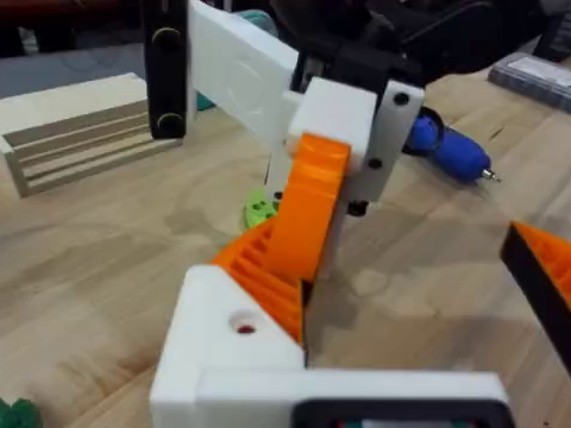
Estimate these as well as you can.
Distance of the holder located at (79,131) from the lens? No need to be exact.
The depth is 0.47 m.
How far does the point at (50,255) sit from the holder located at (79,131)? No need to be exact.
Looks like 0.15 m.
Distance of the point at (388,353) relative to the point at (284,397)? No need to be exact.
Roughly 0.27 m.
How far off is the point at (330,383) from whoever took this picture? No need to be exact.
Approximately 0.09 m.
